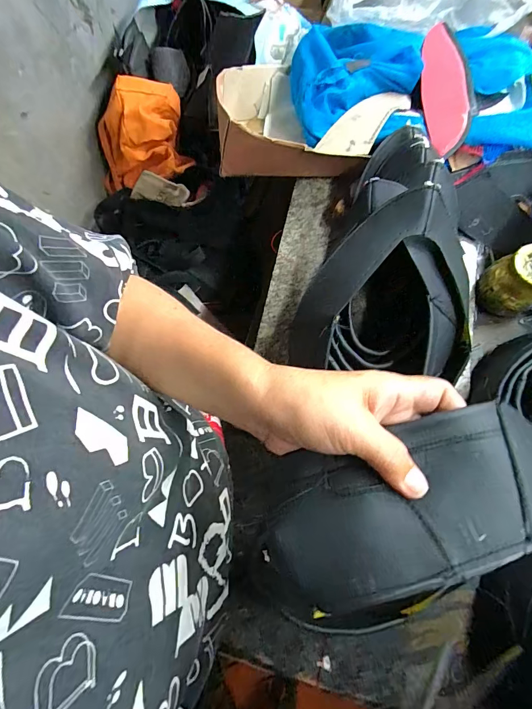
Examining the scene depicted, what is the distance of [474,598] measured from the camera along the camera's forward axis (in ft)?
1.292

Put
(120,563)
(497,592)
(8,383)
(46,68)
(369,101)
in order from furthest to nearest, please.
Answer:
(46,68)
(369,101)
(497,592)
(120,563)
(8,383)

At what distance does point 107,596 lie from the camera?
9.44 inches

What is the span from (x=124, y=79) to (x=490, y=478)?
0.832 m

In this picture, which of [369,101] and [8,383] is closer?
[8,383]

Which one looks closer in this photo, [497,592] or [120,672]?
[120,672]

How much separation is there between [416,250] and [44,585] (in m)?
0.368

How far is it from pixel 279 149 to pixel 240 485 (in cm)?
42.1

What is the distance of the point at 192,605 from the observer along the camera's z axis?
0.307 m

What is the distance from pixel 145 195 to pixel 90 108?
204 millimetres

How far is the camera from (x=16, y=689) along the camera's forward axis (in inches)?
7.23

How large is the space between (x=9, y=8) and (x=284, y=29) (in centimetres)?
44.1

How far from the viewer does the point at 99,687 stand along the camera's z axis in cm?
22.3

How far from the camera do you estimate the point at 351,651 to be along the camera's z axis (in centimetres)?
39.1

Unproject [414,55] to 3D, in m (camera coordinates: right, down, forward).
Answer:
(0.203, -0.407, 0.451)

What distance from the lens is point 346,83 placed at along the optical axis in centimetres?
44.9

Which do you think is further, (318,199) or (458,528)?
(318,199)

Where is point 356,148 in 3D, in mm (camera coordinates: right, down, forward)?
(119, -272, 450)

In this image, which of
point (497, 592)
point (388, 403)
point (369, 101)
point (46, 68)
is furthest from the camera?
point (46, 68)

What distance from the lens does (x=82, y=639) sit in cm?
21.8

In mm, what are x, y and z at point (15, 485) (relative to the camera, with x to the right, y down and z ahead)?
(-112, 58, 175)

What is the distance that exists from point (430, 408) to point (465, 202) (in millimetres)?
366

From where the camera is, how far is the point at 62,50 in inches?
25.06
